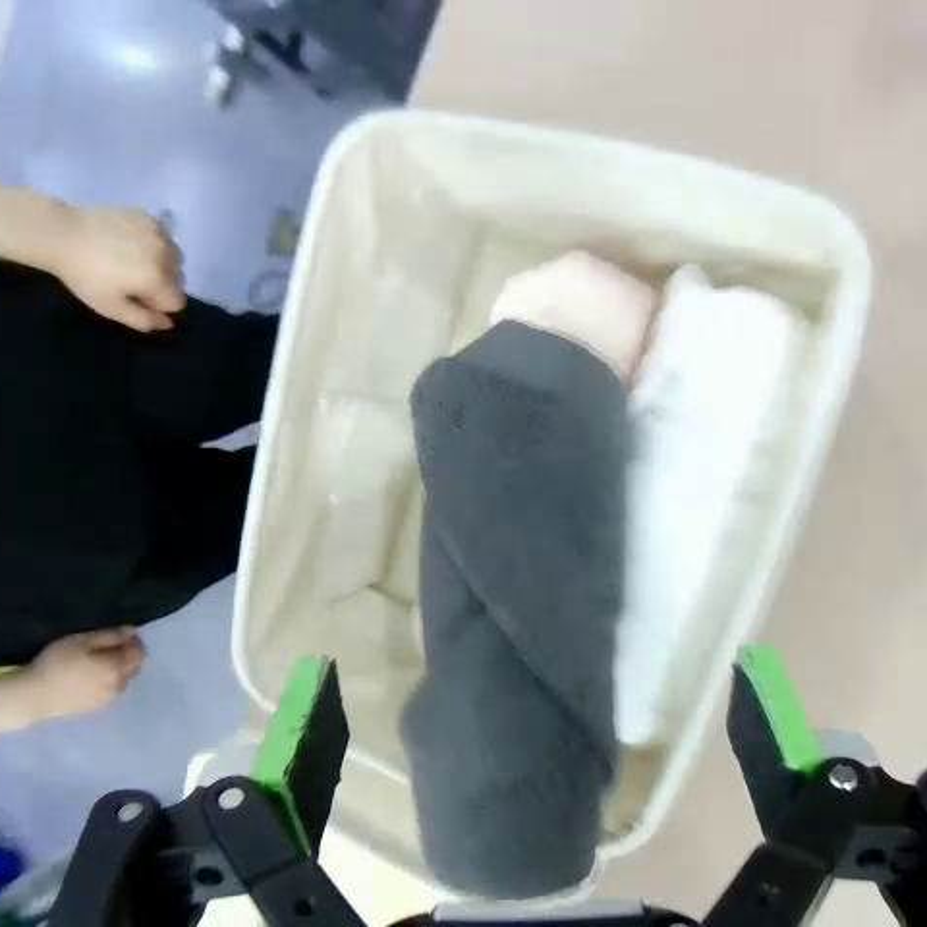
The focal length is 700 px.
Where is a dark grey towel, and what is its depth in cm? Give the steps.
Location: (520, 416)
Edge pixels: (422, 607), (617, 614)
Apparent span = √((617 − 422)² + (614 − 607)²) = 195 px
Physical span ≈ 6.7 cm
Depth = focal length × physical span ÷ apparent span = 700 × 6.7 ÷ 195 = 24.1 cm
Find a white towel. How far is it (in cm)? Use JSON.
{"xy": [717, 365], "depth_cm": 27.0}
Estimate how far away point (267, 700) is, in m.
0.32
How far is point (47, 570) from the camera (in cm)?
48.2
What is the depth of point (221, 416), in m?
0.68
